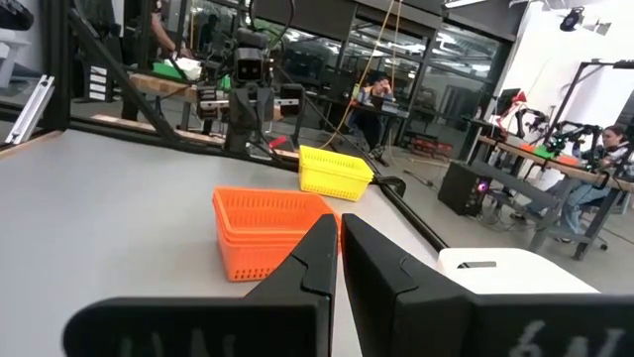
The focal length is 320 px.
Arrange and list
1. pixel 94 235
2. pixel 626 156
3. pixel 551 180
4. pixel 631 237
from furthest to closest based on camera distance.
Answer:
pixel 631 237 > pixel 551 180 > pixel 626 156 > pixel 94 235

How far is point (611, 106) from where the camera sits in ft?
11.015

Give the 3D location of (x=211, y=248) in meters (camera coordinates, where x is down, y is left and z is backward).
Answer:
(0.089, 0.130, -0.406)

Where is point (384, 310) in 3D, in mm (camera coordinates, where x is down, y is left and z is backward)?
(28, -15, -68)

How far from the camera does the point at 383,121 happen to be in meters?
4.785

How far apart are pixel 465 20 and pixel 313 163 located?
200.98 inches

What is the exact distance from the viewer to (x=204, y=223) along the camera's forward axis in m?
0.456

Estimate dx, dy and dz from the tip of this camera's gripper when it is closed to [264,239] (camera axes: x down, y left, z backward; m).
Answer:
(0.046, 0.062, -0.226)

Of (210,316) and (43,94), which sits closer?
(210,316)

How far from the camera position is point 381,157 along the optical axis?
4951 mm

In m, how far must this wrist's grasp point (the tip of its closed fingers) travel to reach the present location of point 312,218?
0.363

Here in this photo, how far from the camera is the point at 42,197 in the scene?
417mm

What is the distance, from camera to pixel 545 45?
4.229 m

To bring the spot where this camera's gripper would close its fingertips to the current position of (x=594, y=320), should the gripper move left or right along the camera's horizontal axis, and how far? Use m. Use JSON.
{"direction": "right", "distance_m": 0.022}

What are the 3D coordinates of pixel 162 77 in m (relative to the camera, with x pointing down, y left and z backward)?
(-0.539, 0.826, -1.748)

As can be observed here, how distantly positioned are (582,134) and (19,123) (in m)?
3.823

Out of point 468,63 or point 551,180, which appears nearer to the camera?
point 551,180

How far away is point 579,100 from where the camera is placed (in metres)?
3.590

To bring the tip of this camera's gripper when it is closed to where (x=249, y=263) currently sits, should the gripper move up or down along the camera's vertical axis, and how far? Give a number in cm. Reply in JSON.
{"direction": "down", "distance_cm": 7.3}

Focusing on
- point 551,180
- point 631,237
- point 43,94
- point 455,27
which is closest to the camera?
point 43,94

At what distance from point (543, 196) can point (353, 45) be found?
296.6 centimetres

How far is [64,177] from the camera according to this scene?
0.485 metres

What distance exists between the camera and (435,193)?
4.017 m

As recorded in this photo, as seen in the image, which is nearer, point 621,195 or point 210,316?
point 210,316

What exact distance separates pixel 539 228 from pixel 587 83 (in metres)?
1.815

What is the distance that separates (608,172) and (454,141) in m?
2.260

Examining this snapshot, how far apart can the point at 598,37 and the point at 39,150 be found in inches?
209.97
